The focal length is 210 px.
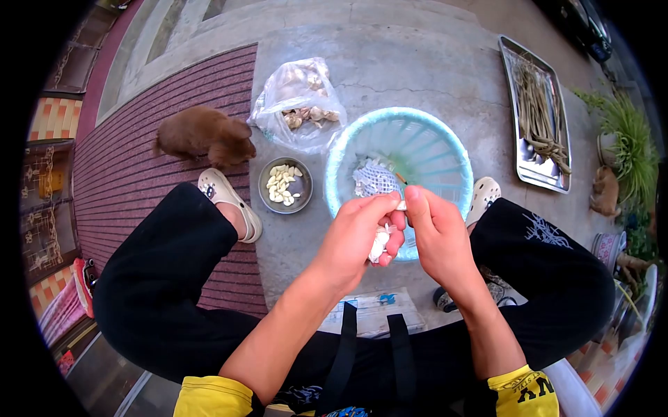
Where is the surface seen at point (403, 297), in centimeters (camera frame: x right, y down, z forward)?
(15.4, 22.9, 53.6)

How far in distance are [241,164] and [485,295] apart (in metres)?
0.618

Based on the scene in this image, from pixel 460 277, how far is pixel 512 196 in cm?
60.5

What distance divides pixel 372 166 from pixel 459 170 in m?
0.195

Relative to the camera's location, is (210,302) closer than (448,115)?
No

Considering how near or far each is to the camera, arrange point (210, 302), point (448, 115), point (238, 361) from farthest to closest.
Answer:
point (210, 302)
point (448, 115)
point (238, 361)

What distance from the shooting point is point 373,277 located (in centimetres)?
58.2

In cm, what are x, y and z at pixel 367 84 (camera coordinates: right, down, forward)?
(5.8, -35.6, 51.7)

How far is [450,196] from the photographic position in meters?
0.371

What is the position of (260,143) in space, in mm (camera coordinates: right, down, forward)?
(-240, -193, 539)

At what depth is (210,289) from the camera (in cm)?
59.4

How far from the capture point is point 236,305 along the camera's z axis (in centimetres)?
61.4

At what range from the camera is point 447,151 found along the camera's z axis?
340 mm

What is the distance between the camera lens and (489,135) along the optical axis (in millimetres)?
532

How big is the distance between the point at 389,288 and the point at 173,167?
81.1 centimetres

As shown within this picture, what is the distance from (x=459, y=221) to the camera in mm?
193

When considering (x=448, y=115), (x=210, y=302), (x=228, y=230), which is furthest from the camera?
(x=210, y=302)

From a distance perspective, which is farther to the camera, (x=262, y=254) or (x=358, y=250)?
(x=262, y=254)

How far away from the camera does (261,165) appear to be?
547mm

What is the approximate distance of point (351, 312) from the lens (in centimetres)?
40.1

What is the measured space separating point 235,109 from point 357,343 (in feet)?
2.198

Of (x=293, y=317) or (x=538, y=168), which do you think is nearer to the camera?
(x=293, y=317)

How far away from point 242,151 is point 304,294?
13.80 inches
